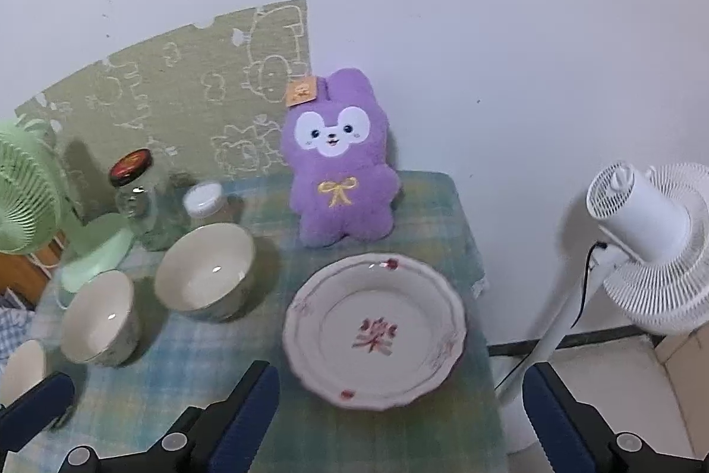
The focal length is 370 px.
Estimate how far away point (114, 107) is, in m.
0.40
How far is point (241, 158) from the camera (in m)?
0.51
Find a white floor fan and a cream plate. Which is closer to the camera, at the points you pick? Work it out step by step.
White floor fan: pixel (671, 265), depth ≈ 42.9 cm
Cream plate: pixel (374, 329), depth ≈ 36.8 cm
Comparison: 36.8 < 42.9
Closer: cream plate
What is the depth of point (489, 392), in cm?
32.6
